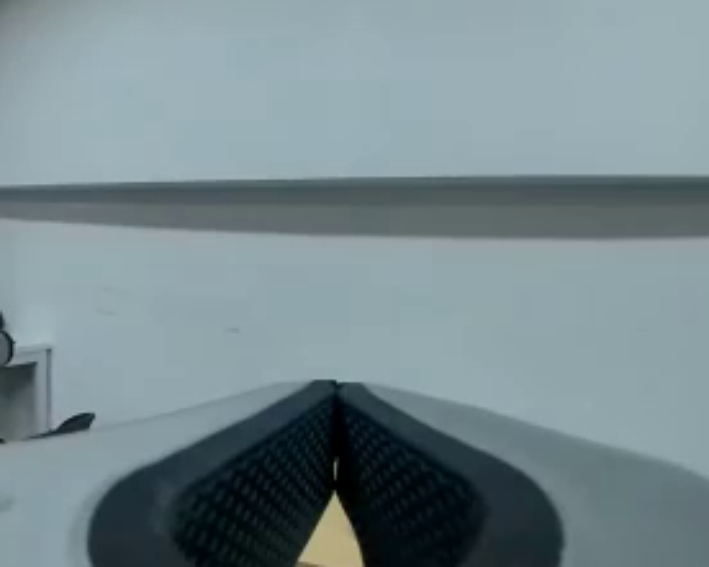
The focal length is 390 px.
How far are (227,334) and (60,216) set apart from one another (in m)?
1.053

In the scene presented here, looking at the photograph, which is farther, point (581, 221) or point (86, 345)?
point (86, 345)

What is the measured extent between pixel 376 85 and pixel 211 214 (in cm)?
73.9

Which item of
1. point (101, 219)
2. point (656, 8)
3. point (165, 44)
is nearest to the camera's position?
point (656, 8)

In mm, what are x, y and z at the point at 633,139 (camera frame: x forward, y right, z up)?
(855, 751, 350)

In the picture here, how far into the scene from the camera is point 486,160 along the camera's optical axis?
0.953 meters

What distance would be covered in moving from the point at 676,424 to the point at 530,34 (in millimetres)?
1266

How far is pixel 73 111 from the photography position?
4.302 feet

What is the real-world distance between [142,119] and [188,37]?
35.2 centimetres

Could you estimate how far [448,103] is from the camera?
0.966 m

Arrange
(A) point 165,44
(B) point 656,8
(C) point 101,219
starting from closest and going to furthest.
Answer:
(B) point 656,8 < (A) point 165,44 < (C) point 101,219

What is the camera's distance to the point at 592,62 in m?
0.862

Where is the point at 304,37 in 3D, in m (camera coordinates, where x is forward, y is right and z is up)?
(1.054, -0.161, 0.772)

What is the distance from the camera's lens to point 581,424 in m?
1.085

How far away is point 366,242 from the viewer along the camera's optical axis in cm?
120.5

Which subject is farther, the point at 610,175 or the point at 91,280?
the point at 91,280

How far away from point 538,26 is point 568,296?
0.794 m

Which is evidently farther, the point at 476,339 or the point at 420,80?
the point at 476,339

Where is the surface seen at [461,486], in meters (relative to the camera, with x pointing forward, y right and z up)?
(0.070, 0.019, -0.038)

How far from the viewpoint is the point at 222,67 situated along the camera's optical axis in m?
1.128

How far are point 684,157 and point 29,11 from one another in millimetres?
3048

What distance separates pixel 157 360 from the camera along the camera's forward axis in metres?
1.423

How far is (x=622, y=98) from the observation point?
33.51 inches
